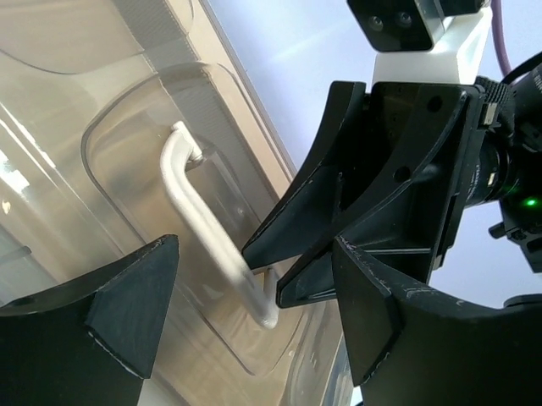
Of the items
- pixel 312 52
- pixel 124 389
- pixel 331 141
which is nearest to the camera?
pixel 124 389

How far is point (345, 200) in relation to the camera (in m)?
0.202

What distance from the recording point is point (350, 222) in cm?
15.6

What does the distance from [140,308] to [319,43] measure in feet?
2.028

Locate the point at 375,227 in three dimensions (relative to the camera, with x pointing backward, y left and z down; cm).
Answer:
(-16.1, -5.4, 1.0)

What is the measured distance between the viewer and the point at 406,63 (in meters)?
0.181

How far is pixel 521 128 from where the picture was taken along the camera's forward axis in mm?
192

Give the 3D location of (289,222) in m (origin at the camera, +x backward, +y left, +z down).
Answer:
(-0.191, -0.014, 0.010)

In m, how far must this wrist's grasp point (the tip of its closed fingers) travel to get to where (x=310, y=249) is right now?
0.029

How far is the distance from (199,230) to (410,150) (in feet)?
0.357

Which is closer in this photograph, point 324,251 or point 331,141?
point 324,251

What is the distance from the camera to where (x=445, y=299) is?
0.253ft

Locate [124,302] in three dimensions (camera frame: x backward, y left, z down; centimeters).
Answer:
(-9.7, 4.1, 2.8)

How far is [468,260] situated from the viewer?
2.467 feet

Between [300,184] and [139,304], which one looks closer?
[139,304]

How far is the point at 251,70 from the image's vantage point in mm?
686

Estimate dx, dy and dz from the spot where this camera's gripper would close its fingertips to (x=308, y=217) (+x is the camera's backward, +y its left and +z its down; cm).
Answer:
(-4.7, -3.1, -1.0)

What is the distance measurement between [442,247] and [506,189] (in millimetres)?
79

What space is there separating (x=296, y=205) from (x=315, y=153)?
3.4 cm

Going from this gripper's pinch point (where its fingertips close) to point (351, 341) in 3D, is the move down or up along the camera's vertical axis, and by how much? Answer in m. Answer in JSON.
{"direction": "down", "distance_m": 0.030}

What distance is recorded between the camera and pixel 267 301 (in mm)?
184

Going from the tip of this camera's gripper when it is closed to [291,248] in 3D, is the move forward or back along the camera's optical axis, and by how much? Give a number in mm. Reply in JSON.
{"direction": "forward", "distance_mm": 45}

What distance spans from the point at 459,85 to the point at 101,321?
0.565 ft

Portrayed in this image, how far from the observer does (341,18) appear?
1.875 feet

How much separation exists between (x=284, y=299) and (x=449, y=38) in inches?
6.01

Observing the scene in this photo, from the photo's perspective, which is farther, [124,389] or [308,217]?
[308,217]

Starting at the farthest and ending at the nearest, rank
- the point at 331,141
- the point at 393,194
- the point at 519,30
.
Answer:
the point at 519,30
the point at 331,141
the point at 393,194
